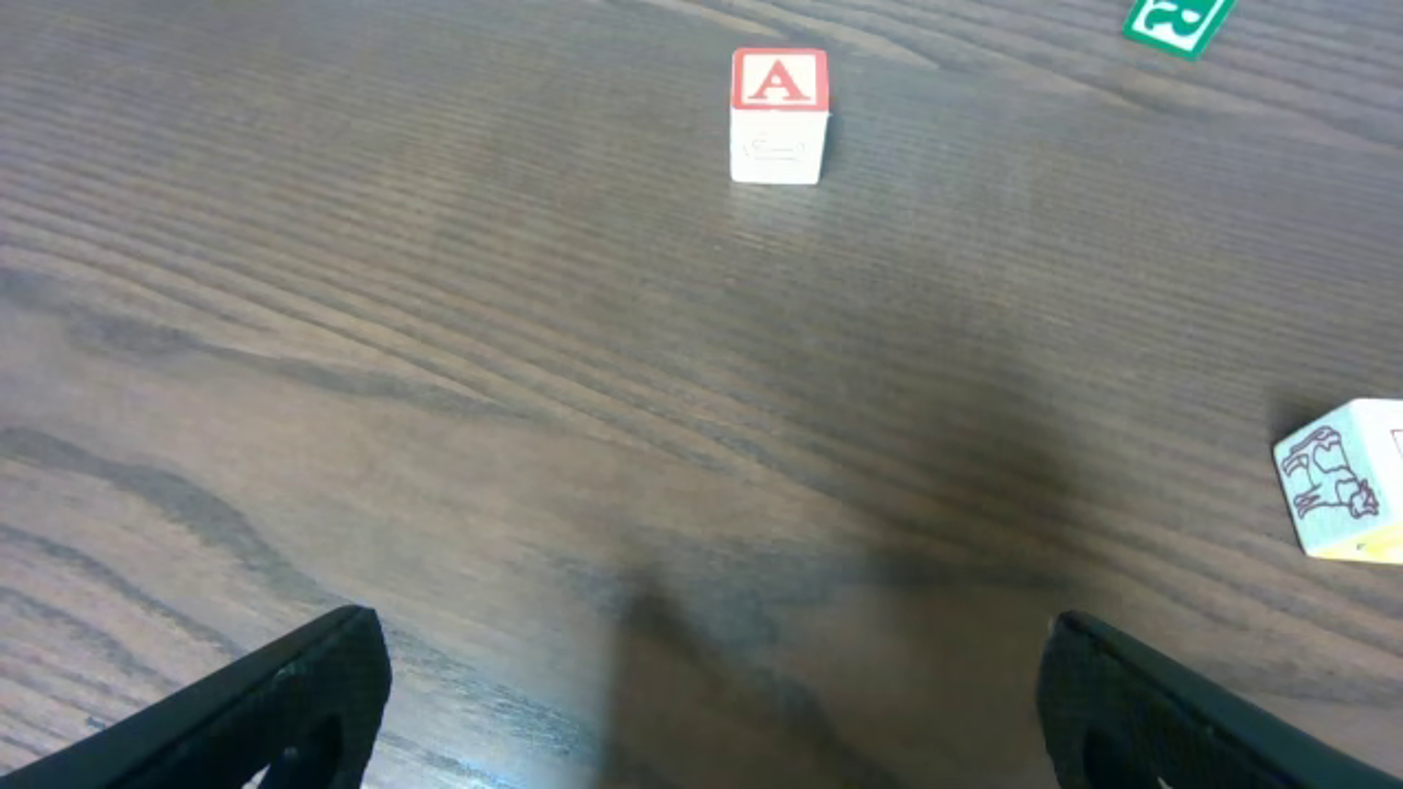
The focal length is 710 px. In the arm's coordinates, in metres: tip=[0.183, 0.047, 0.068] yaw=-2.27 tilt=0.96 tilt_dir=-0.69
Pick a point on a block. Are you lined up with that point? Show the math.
Block: pixel (777, 75)
Spot straight below the gripper: (707, 706)
Error right in the picture ~ 0.021 m
Error up in the picture ~ 0.178 m
Picture right, in the arm's axes = (cos(yaw), sin(yaw)) = (cos(-2.27), sin(-2.27)) = (-0.644, -0.765)
Picture up, in the arm's axes = (-sin(yaw), cos(yaw)) = (0.765, -0.644)
Move = error right * picture right + error up * picture up = 0.021 * (-0.644, -0.765) + 0.178 * (0.765, -0.644) = (0.123, -0.131) m
New position = tip + move = (0.183, 0.047) + (0.123, -0.131) = (0.306, -0.084) m
Length of the move = sqrt(0.123**2 + (-0.131)**2) = 0.180 m
Lined up (within 0.02 m)? 0.180 >= 0.02, so no
